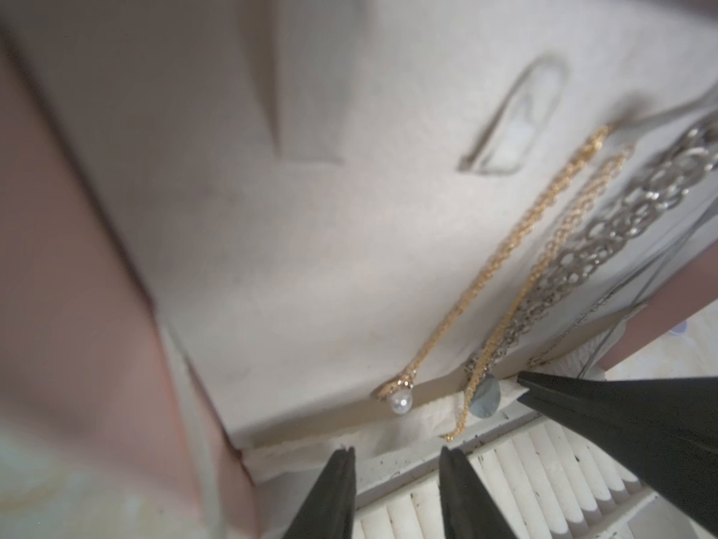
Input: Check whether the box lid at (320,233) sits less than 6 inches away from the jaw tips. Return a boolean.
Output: true
